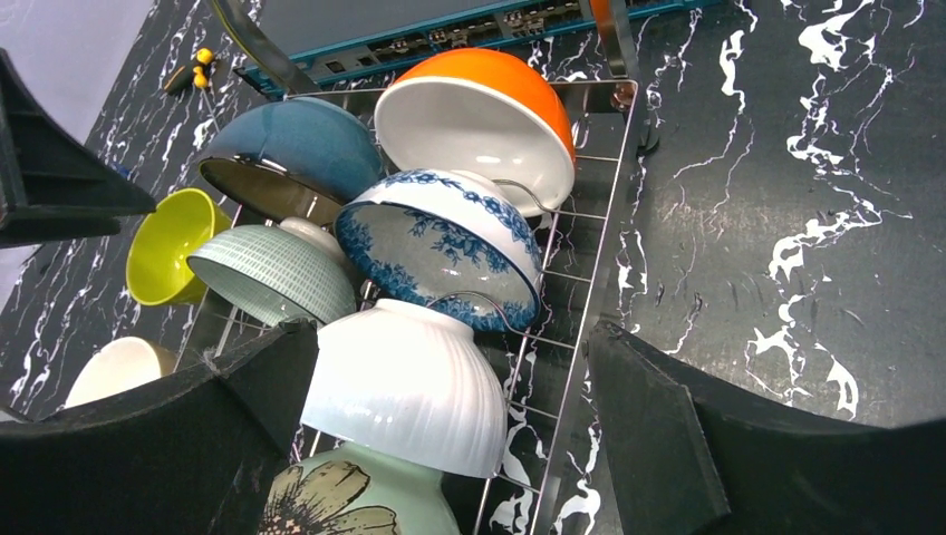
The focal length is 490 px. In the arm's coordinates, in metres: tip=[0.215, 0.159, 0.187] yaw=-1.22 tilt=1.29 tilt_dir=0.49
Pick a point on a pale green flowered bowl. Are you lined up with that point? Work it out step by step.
Pale green flowered bowl: at (356, 496)
Where the gripper would land if lowered vertically: (576, 394)
Error right in the image ≈ -0.075 m
Error up in the image ≈ -0.051 m
Image right, in the arm's axes = (cos(yaw), sin(yaw)) = (cos(-1.22), sin(-1.22)) = (0.344, -0.939)
Image up, in the arm's axes = (-sin(yaw), cos(yaw)) = (0.939, 0.344)
Move = error right × image right + error up × image up = -0.075 × (0.344, -0.939) + (-0.051) × (0.939, 0.344) = (-0.074, 0.053) m
Target = tip + move = (0.215, 0.159) + (-0.074, 0.053) = (0.141, 0.212) m
Distance to move = √((-0.074)² + 0.053²) = 0.091 m
Lined up (within 0.02 m)? 0.091 ≥ 0.02, so no
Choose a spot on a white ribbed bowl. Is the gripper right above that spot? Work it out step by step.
White ribbed bowl: at (413, 379)
Where the gripper would land if lowered vertically: (576, 394)
Error right in the image ≈ -0.042 m
Error up in the image ≈ -0.005 m (measured parallel to the ground, though from here the point appears above the landing spot)
Image right, in the arm's axes = (cos(yaw), sin(yaw)) = (cos(-1.22), sin(-1.22)) = (0.344, -0.939)
Image up, in the arm's axes = (-sin(yaw), cos(yaw)) = (0.939, 0.344)
Move = error right × image right + error up × image up = -0.042 × (0.344, -0.939) + (-0.005) × (0.939, 0.344) = (-0.019, 0.038) m
Target = tip + move = (0.215, 0.159) + (-0.019, 0.038) = (0.196, 0.197) m
Distance to move = √((-0.019)² + 0.038²) = 0.042 m
Lined up (within 0.02 m)? 0.042 ≥ 0.02, so no
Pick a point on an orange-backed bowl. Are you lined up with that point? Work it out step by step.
Orange-backed bowl: at (481, 112)
Where the gripper would land if lowered vertically: (576, 394)
Error right in the image ≈ -0.011 m
Error up in the image ≈ 0.129 m
Image right, in the arm's axes = (cos(yaw), sin(yaw)) = (cos(-1.22), sin(-1.22)) = (0.344, -0.939)
Image up, in the arm's axes = (-sin(yaw), cos(yaw)) = (0.939, 0.344)
Move = error right × image right + error up × image up = -0.011 × (0.344, -0.939) + 0.129 × (0.939, 0.344) = (0.117, 0.055) m
Target = tip + move = (0.215, 0.159) + (0.117, 0.055) = (0.332, 0.214) m
Distance to move = √(0.117² + 0.055²) = 0.129 m
Lined up (within 0.02 m)? 0.129 ≥ 0.02, so no
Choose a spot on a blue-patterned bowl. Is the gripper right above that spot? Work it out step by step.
Blue-patterned bowl: at (446, 245)
Where the gripper would land if lowered vertically: (576, 394)
Error right in the image ≈ -0.064 m
Error up in the image ≈ 0.092 m
Image right, in the arm's axes = (cos(yaw), sin(yaw)) = (cos(-1.22), sin(-1.22)) = (0.344, -0.939)
Image up, in the arm's axes = (-sin(yaw), cos(yaw)) = (0.939, 0.344)
Move = error right × image right + error up × image up = -0.064 × (0.344, -0.939) + 0.092 × (0.939, 0.344) = (0.064, 0.092) m
Target = tip + move = (0.215, 0.159) + (0.064, 0.092) = (0.279, 0.251) m
Distance to move = √(0.064² + 0.092²) = 0.112 m
Lined up (within 0.02 m)? 0.112 ≥ 0.02, so no
